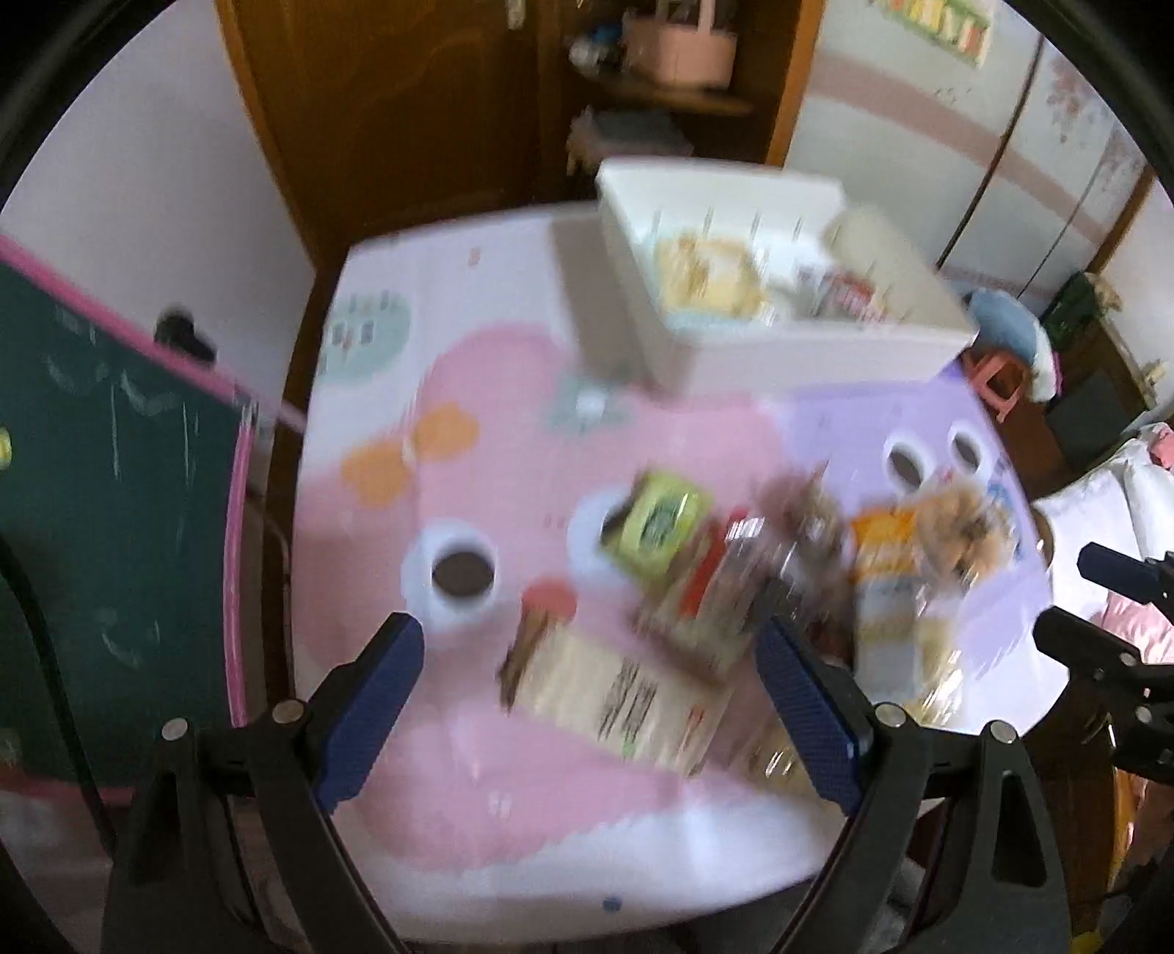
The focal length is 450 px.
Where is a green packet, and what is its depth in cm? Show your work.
Location: (666, 508)
Endpoints: (622, 566), (686, 479)
Apparent size = √((686 - 622)² + (566 - 479)²) = 108 px
Actual size ≈ 7.1 cm
Depth = focal length · actual size / apparent size = 450 · 7.1 / 108 = 29.6 cm
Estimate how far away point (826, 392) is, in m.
0.348
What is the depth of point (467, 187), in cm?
119.7
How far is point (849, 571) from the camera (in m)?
0.268
